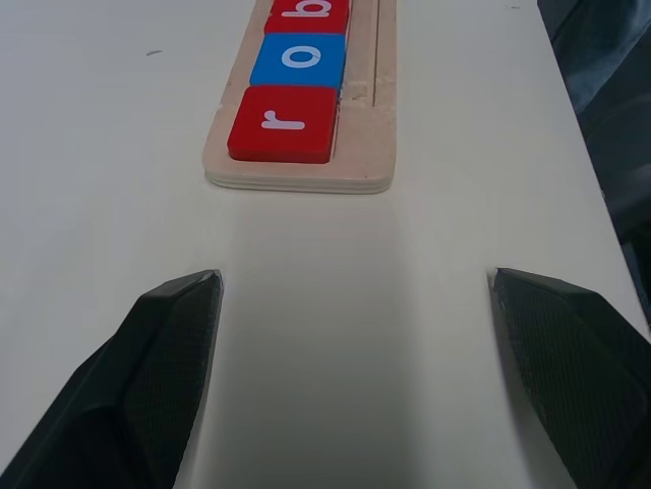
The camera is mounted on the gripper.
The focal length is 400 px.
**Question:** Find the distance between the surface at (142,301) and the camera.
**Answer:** Approximately 0.078 m.

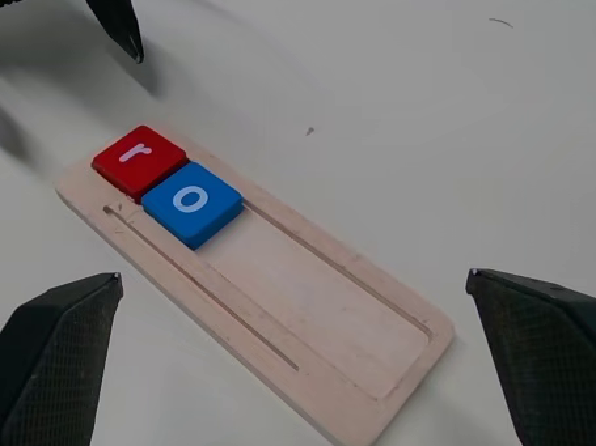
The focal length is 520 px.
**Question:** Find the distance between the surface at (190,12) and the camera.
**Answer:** Approximately 0.309 m.

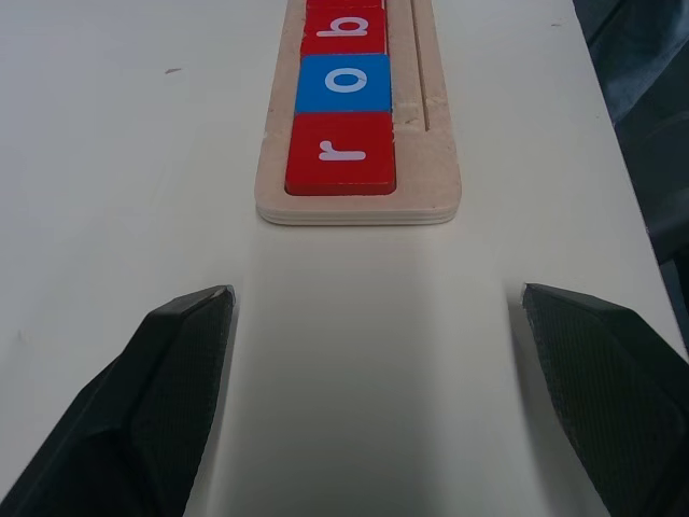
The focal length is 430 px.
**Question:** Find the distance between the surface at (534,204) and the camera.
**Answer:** Approximately 0.124 m.

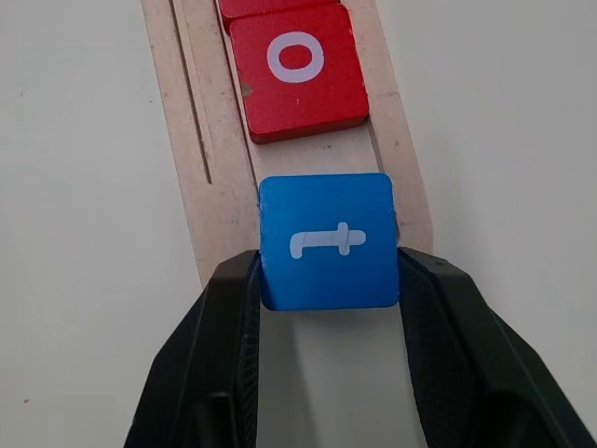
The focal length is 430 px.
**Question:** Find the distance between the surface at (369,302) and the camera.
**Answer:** Approximately 0.091 m.

